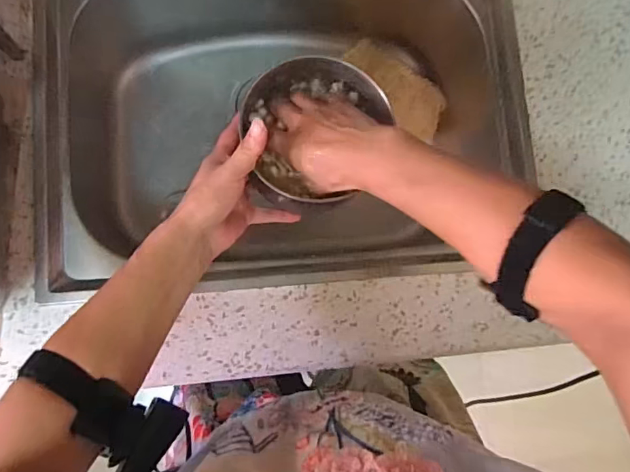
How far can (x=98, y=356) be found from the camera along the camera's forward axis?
1.096 feet

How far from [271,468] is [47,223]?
0.348m

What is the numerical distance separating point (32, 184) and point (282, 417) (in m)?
0.353

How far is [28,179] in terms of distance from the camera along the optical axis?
1.636 ft

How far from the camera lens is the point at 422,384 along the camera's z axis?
66.1 centimetres

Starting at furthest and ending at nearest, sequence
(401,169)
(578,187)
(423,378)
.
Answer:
(423,378)
(578,187)
(401,169)

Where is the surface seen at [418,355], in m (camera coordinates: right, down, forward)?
(0.111, 0.130, 0.556)

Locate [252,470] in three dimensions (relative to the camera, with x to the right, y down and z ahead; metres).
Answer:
(-0.042, 0.150, 0.323)

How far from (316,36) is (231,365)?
1.814 ft

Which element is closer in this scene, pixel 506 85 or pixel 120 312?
pixel 120 312

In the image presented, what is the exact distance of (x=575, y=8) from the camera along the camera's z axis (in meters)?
0.618

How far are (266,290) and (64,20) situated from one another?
0.377m

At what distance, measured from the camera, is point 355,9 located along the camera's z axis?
771 mm

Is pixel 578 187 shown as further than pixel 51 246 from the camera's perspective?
Yes

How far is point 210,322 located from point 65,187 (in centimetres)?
21.6

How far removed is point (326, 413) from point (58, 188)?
361 millimetres

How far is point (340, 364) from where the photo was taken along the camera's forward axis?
0.540 metres

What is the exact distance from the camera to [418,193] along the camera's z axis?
0.375 meters

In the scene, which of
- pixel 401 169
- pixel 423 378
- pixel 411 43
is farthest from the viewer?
pixel 411 43

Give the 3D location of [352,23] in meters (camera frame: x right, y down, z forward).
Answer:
(0.058, -0.349, 0.785)

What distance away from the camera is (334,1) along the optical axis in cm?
77.3

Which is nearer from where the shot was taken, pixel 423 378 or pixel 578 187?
pixel 578 187

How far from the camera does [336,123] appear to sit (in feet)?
1.359
